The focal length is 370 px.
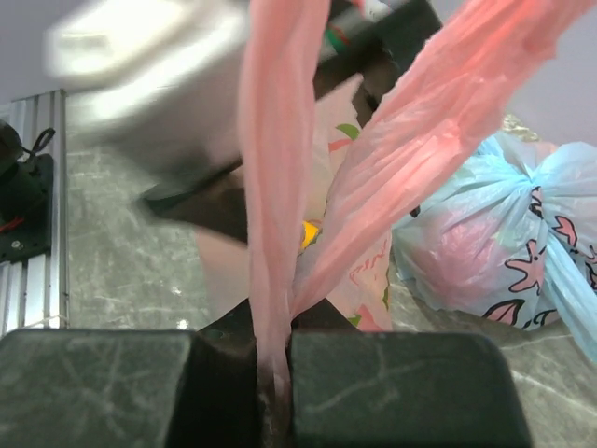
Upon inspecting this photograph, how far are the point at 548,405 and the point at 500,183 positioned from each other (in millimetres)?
222

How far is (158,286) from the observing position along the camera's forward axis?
0.45m

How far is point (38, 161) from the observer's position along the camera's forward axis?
1.917 feet

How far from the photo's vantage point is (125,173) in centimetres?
57.2

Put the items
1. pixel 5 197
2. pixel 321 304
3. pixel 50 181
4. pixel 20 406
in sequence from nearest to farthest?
pixel 20 406 → pixel 321 304 → pixel 5 197 → pixel 50 181

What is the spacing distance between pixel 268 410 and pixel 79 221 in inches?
21.91

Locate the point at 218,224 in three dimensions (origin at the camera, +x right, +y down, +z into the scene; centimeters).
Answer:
(-3.8, 0.1, 16.2)

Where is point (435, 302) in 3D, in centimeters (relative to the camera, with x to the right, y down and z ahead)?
(13.8, 8.6, 39.0)

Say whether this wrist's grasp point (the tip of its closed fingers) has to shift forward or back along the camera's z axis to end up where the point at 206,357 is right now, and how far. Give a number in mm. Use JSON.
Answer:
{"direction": "back", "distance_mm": 110}

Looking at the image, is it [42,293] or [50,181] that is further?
[50,181]

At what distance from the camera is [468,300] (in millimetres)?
356

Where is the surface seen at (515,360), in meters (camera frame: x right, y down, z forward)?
(0.218, 0.144, 0.378)

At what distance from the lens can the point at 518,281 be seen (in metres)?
0.34

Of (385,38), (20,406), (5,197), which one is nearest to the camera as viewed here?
(20,406)

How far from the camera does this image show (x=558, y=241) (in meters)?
0.36

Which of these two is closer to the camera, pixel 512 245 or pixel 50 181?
pixel 512 245

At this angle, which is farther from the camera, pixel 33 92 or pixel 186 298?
pixel 33 92

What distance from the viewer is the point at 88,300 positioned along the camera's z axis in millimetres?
448

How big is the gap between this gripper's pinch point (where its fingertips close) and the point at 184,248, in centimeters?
36.9

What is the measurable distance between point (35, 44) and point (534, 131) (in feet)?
2.82

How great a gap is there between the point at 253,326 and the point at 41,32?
79.4 centimetres

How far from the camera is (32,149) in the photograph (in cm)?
58.9

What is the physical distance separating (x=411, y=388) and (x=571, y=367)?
0.45m

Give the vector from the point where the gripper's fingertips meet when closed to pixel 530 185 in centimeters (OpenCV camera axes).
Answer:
(22.9, -5.5, 21.3)

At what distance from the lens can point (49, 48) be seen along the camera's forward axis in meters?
0.65

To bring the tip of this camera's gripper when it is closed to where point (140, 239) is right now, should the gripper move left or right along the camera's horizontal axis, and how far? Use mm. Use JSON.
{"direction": "left", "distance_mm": 219}

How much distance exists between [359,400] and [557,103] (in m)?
0.63
